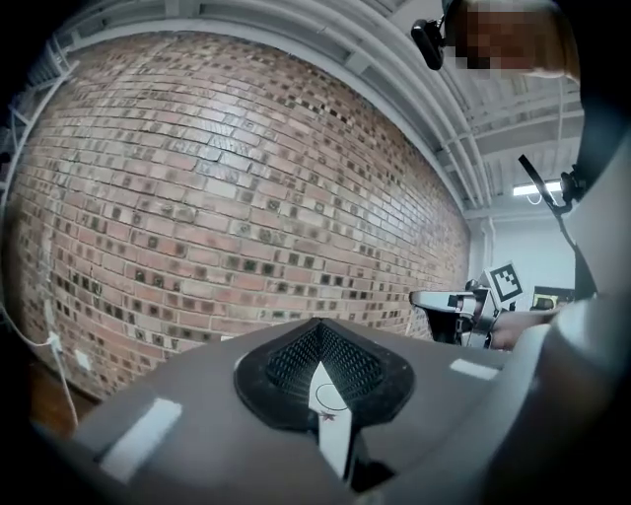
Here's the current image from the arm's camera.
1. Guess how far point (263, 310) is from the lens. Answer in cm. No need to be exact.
About 54 centimeters from the camera.
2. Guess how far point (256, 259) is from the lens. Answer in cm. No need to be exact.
About 52 centimeters from the camera.
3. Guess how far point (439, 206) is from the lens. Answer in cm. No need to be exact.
About 131 centimeters from the camera.
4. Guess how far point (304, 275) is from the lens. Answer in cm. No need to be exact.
About 61 centimeters from the camera.
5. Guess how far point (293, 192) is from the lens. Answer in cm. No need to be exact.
About 58 centimeters from the camera.
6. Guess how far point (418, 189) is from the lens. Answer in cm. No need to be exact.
About 107 centimeters from the camera.
